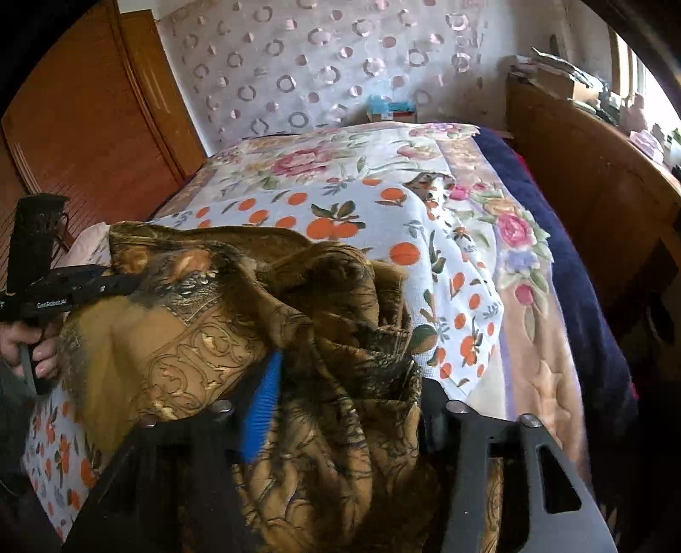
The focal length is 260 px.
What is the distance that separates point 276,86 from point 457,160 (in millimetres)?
1480

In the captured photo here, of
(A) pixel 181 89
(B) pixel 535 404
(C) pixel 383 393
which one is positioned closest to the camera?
(C) pixel 383 393

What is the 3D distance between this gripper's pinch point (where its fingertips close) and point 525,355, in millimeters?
445

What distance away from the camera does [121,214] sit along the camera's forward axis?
31.32 inches

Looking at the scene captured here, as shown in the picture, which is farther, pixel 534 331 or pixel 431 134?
pixel 431 134

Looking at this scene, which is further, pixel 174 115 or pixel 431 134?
pixel 174 115

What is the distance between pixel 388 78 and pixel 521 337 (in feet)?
5.913

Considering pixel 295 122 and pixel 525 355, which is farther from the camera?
pixel 295 122

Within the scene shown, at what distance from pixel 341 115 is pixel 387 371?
202.6 centimetres

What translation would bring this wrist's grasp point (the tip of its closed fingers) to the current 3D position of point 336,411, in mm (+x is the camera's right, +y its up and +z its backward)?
(-3, -12, 33)

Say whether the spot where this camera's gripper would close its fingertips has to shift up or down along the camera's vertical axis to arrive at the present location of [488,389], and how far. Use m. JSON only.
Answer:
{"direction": "down", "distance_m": 0.127}

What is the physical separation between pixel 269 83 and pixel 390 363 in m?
2.098

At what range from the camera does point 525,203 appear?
2.111 ft

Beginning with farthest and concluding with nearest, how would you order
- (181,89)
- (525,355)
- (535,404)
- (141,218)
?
(181,89), (141,218), (525,355), (535,404)

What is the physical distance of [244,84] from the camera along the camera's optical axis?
1442mm

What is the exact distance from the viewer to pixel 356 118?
5.445 feet

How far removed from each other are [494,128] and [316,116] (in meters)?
1.348

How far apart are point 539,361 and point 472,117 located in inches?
72.23

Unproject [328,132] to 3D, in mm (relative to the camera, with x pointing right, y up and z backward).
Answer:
(-58, 798, -1190)

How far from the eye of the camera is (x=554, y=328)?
1.317 ft

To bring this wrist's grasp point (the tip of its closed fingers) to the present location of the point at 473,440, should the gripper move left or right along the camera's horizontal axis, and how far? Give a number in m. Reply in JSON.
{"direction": "right", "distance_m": 0.038}

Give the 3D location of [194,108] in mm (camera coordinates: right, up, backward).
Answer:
(-1204, 1484, -1565)

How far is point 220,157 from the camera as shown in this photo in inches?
47.59

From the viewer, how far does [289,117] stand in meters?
1.685

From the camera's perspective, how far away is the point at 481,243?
22.62 inches

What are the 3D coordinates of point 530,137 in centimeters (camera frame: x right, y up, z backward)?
(115.4, 91.2, -108.8)

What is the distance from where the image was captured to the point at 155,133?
891 mm
